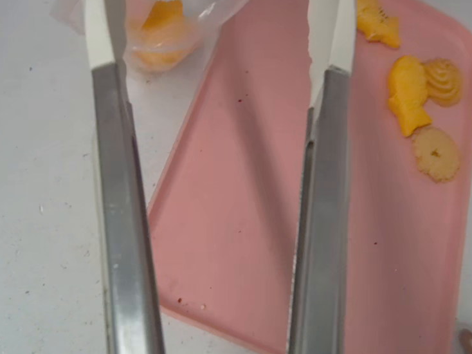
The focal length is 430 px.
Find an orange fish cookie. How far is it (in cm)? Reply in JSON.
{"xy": [406, 80], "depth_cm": 35.6}
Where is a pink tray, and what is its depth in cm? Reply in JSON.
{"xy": [226, 197], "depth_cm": 29.7}
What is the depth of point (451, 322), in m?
0.308
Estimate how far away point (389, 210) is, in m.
0.327
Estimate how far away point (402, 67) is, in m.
0.359
